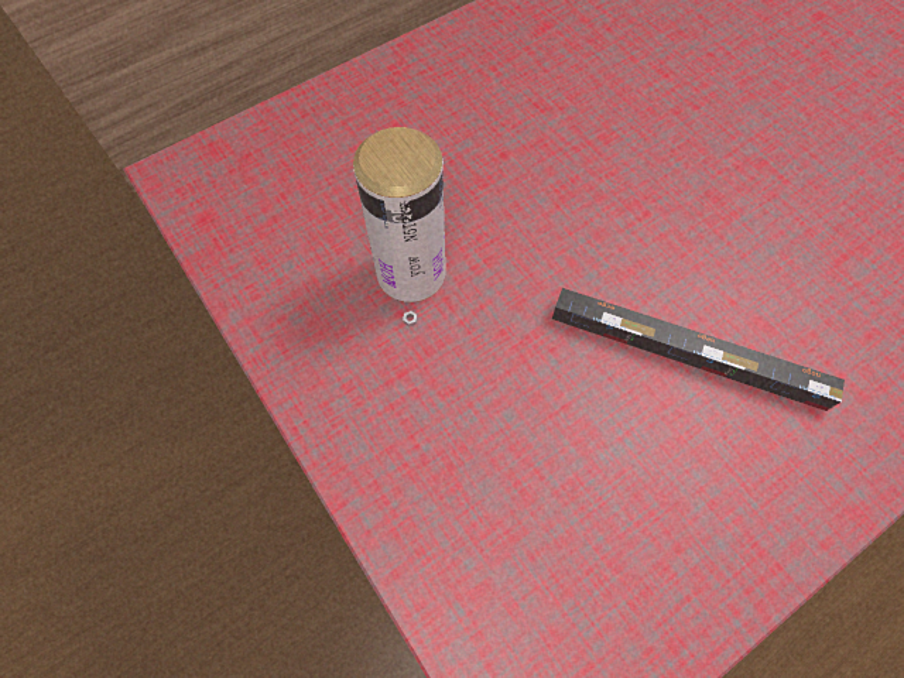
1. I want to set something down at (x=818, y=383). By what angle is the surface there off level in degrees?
0
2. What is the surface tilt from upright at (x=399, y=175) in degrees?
90
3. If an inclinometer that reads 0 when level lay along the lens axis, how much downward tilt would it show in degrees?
65
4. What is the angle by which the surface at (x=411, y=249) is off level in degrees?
90
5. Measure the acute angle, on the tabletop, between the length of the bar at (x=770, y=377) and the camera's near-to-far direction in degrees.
68
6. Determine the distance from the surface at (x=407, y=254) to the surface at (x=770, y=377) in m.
0.262
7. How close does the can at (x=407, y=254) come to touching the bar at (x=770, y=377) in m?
0.087
